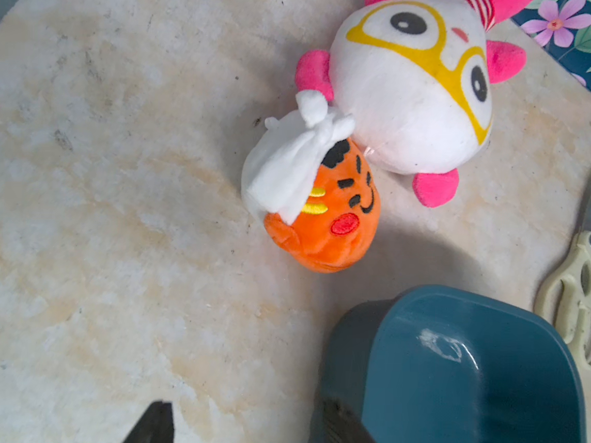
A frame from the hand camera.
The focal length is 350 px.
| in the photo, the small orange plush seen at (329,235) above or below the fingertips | Above. |
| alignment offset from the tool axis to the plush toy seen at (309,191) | Right 30 millimetres, up 16 millimetres. |
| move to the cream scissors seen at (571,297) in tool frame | Right 289 millimetres, down 112 millimetres, forward 189 millimetres. |
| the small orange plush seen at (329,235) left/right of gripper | Right. |
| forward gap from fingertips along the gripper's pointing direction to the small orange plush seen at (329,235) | 108 millimetres. |
